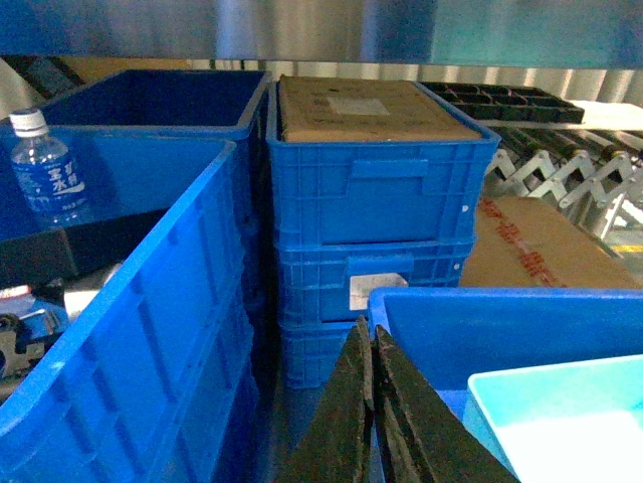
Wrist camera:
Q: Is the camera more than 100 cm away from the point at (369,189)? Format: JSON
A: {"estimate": false}
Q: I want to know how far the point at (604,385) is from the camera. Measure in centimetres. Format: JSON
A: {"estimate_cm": 49.9}
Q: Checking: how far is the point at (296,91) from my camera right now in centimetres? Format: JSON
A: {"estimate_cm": 77.1}
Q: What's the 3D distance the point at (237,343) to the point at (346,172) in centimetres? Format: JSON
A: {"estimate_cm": 29.1}
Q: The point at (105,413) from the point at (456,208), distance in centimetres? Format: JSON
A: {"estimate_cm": 51.0}
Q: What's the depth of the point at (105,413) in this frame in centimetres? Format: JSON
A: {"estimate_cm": 25.9}
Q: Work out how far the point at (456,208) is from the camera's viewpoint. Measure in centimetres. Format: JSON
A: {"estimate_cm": 60.9}
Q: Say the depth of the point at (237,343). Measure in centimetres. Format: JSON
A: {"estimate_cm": 59.5}
